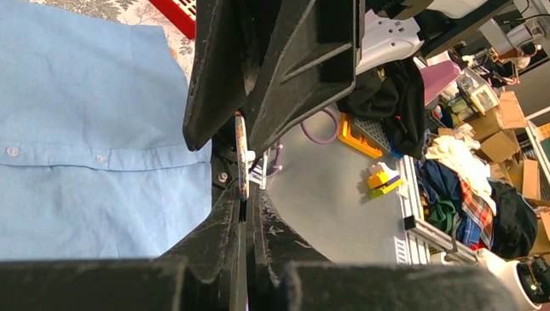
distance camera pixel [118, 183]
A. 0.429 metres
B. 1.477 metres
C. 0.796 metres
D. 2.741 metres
A
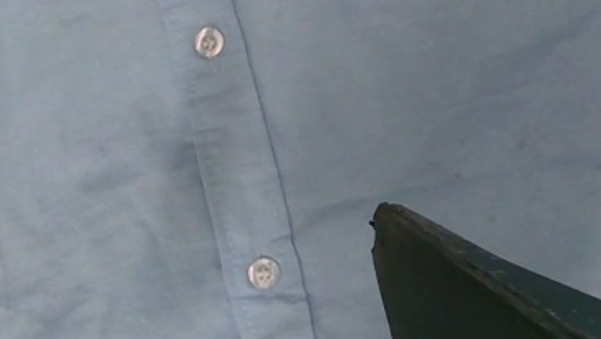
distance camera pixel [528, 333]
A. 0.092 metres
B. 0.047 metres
A
